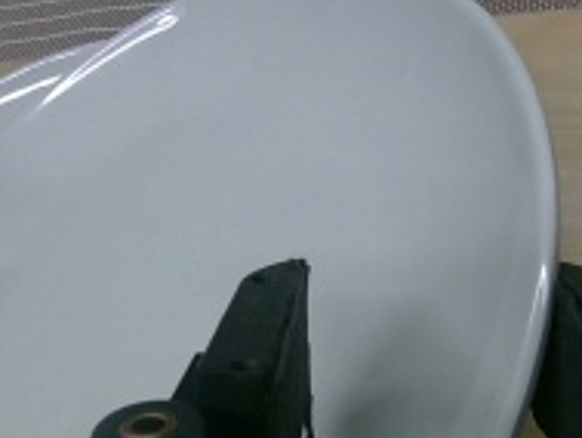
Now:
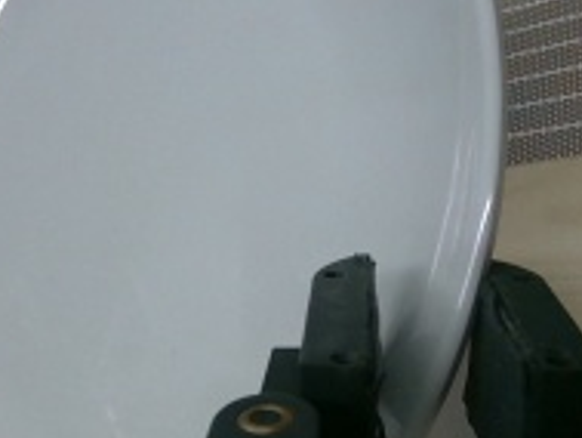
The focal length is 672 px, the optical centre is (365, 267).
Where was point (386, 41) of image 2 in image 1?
out of view
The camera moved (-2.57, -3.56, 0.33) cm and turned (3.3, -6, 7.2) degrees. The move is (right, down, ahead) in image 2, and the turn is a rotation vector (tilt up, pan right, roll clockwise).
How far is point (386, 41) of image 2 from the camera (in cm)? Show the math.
Same point in image 1: out of view, so can't triangulate
Depth: about 11.6 cm
